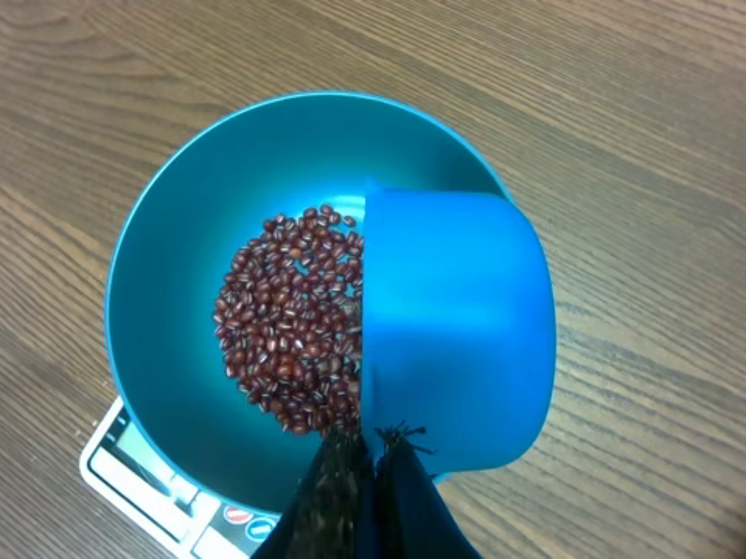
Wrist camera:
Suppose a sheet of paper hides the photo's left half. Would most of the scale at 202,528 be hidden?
yes
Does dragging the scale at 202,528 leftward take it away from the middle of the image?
yes
